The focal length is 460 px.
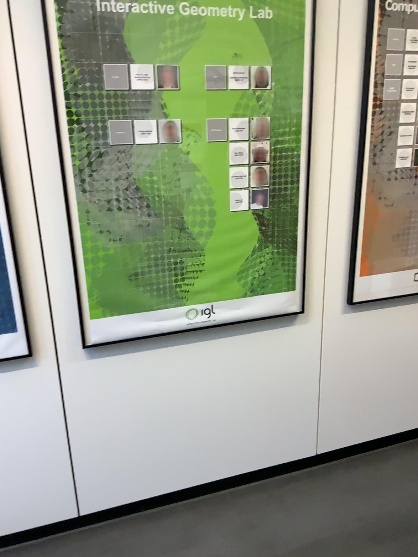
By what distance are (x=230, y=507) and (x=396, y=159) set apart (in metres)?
1.65

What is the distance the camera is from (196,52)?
1.55 meters

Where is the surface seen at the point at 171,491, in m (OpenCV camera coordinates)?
(-0.16, 0.98, 2.06)

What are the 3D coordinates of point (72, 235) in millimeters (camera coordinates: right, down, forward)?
(-470, -129, 1595)

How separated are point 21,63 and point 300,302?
135 centimetres

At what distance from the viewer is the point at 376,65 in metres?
1.78

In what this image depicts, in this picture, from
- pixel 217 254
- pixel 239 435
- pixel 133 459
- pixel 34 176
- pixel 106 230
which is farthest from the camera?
pixel 239 435

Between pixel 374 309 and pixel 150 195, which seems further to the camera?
pixel 374 309

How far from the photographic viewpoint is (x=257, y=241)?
5.94 feet

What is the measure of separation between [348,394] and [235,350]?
67 cm

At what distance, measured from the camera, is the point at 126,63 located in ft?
4.88

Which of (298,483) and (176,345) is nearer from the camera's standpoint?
(176,345)

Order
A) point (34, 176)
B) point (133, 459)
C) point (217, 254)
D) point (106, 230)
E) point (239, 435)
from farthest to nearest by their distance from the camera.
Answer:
point (239, 435) → point (133, 459) → point (217, 254) → point (106, 230) → point (34, 176)

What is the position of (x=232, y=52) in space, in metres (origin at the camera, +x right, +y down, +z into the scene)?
(0.08, -0.75, 1.58)

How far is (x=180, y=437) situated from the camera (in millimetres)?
1987

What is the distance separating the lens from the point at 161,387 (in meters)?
1.89

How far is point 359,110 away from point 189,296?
98 cm

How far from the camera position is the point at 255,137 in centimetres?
169

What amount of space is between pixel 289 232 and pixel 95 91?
0.88m

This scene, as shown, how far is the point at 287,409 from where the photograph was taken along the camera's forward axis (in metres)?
2.12

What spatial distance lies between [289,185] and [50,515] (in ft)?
5.37

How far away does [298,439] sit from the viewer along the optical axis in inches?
86.6

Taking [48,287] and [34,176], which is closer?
[34,176]
